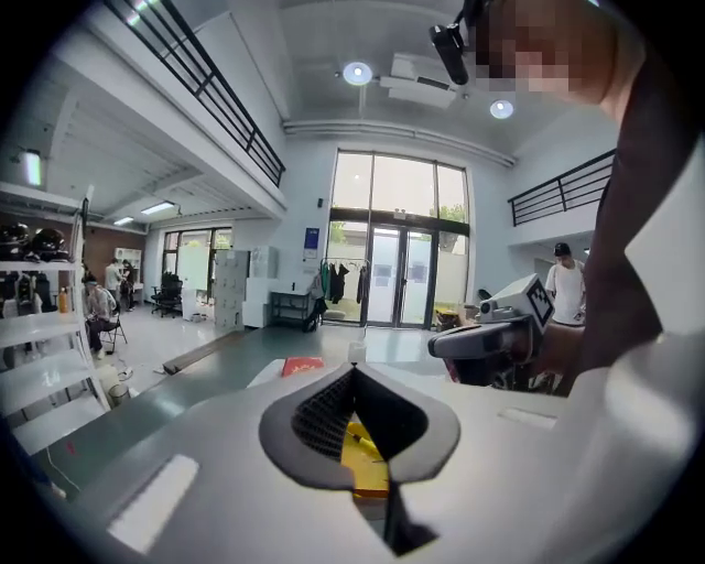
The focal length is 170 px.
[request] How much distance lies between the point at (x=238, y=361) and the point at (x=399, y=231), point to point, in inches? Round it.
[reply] Roughly 155 inches.
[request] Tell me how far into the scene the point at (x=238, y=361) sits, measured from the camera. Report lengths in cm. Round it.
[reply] Roughly 178 centimeters.
